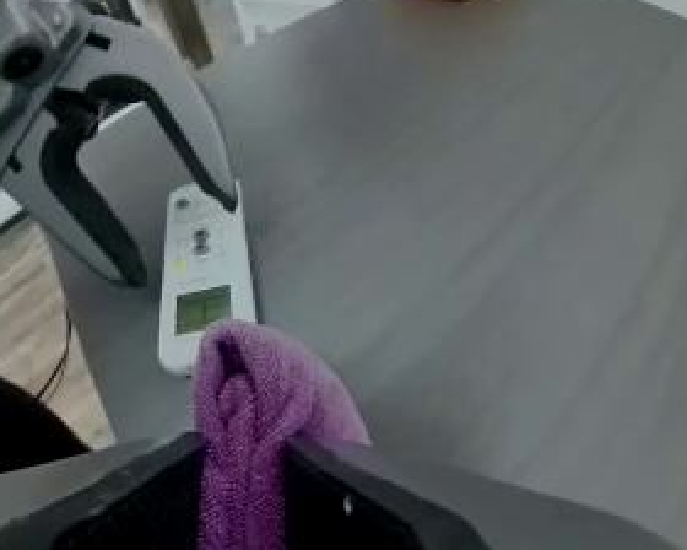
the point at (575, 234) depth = 21 centimeters
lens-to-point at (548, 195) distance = 22 centimeters
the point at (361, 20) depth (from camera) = 41 centimeters
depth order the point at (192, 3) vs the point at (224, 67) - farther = The point at (192, 3)
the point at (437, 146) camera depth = 26 centimeters
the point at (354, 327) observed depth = 18 centimeters
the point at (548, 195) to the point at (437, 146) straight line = 8 centimeters
